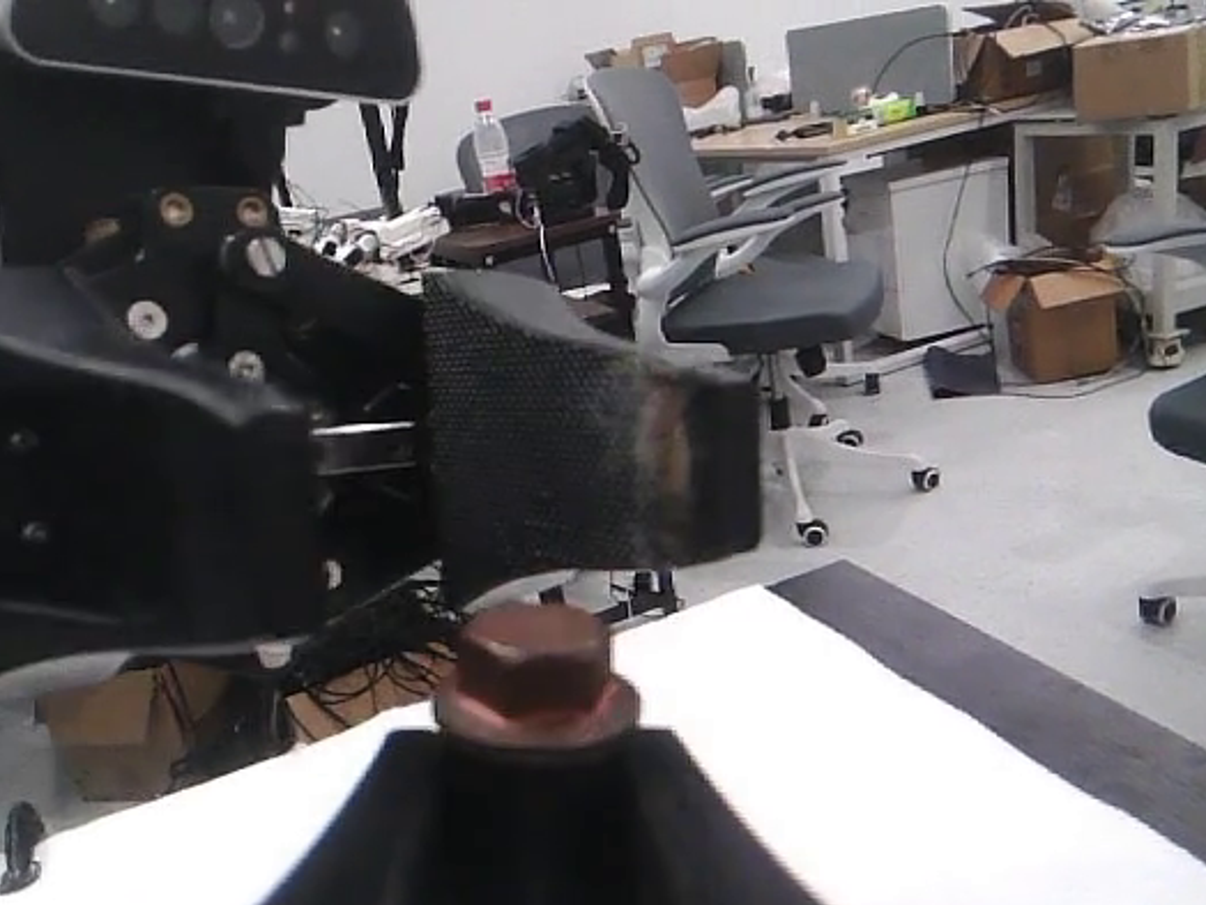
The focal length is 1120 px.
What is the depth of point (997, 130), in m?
3.442
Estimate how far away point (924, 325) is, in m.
3.607
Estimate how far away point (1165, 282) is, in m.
3.103
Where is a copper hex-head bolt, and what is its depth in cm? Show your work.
Pixel: (532, 685)
Edges: (449, 675), (615, 675)
Apparent span = 615 - 449 = 166 px
Real span ≈ 1.6 cm
Depth = focal length · real span / apparent span = 1120 · 1.6 / 166 = 10.8 cm
